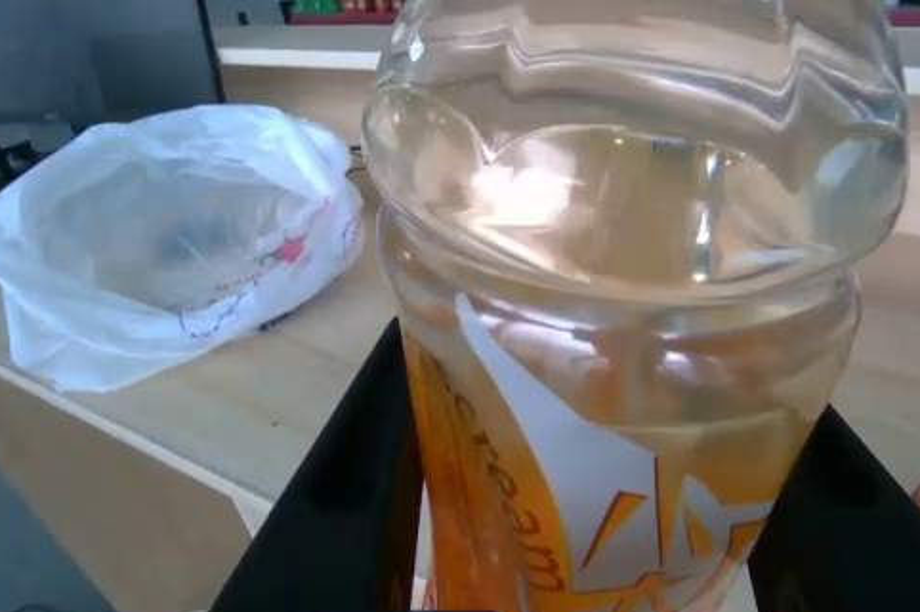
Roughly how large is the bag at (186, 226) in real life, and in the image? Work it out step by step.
Actual size ≈ 31.1 cm
Endpoints: (3, 295), (348, 166)
Size in the image = sqrt((348 - 3)^2 + (295 - 166)^2) = 368 px
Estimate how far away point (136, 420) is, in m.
0.482
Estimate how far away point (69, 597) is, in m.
1.284
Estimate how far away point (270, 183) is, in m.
0.668
